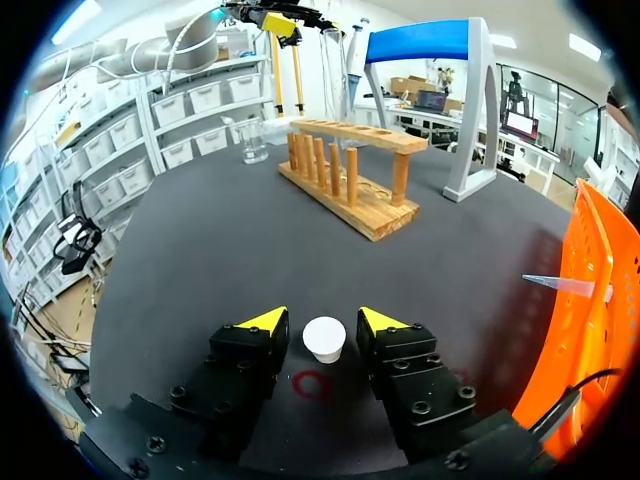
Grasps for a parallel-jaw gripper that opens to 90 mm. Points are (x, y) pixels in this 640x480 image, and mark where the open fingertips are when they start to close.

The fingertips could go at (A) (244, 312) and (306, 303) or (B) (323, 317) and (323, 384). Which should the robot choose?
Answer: B

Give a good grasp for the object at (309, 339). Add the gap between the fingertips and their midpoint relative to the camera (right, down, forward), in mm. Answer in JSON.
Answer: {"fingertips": [[289, 355], [363, 339]], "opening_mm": 44, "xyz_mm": [2, 66, 107]}

